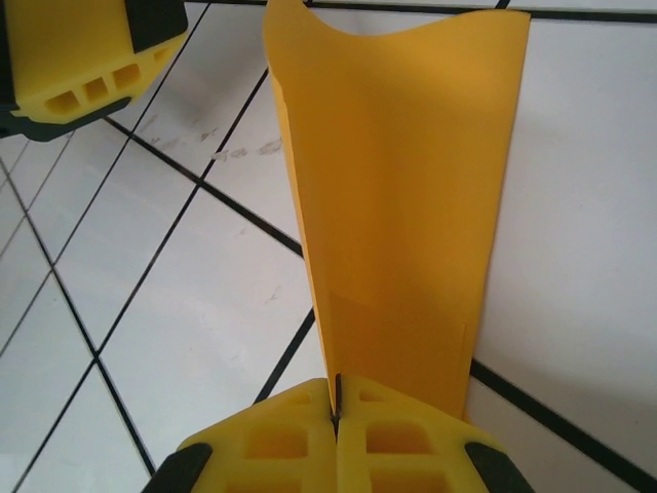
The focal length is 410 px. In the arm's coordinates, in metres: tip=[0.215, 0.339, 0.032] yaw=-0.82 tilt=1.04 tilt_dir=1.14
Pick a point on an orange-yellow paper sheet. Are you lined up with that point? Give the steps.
Orange-yellow paper sheet: at (397, 120)
Spot straight below the gripper: (383, 407)
Error right in the picture ~ 0.018 m
Error up in the picture ~ 0.085 m
Picture right, in the arm's axes = (cos(yaw), sin(yaw)) = (cos(-0.82), sin(-0.82)) = (0.682, -0.731)
Picture up, in the arm's axes = (-sin(yaw), cos(yaw)) = (0.731, 0.682)
Move = error right * picture right + error up * picture up = 0.018 * (0.682, -0.731) + 0.085 * (0.731, 0.682) = (0.074, 0.045) m
Target = tip + move = (0.215, 0.339) + (0.074, 0.045) = (0.289, 0.384) m
Distance to move = sqrt(0.074**2 + 0.045**2) = 0.087 m
Lined up (within 0.02 m)? 0.087 >= 0.02, so no
